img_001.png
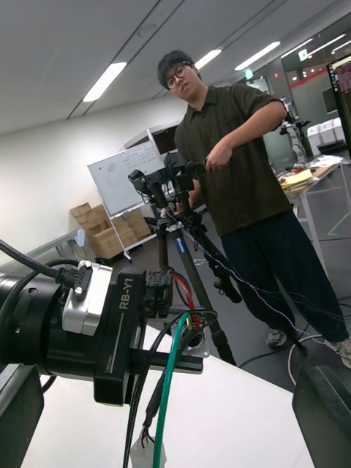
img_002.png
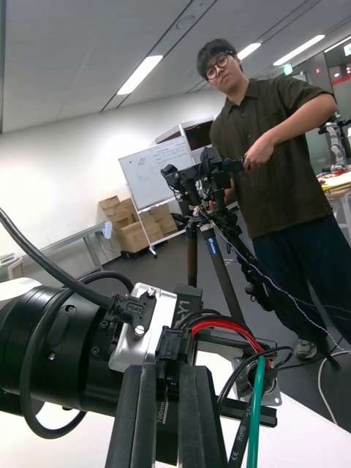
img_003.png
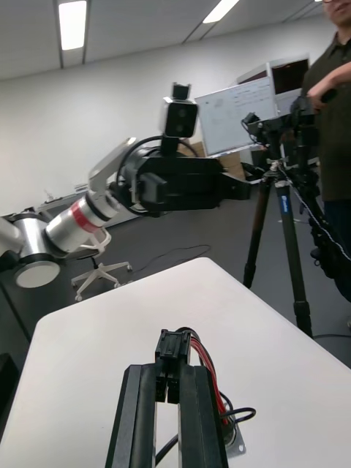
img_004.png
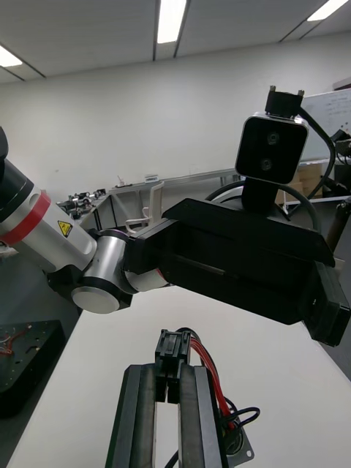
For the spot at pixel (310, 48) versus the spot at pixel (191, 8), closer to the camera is the spot at pixel (191, 8).
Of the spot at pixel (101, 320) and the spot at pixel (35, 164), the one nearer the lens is the spot at pixel (101, 320).
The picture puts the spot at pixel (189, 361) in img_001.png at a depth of 0.24 m.
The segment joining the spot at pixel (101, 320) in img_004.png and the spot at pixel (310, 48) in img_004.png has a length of 5.31 m.
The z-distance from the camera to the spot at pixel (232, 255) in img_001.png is 1.58 m.
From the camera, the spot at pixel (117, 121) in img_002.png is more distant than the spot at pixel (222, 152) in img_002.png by 3.64 m.
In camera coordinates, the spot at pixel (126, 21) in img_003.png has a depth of 3.65 m.
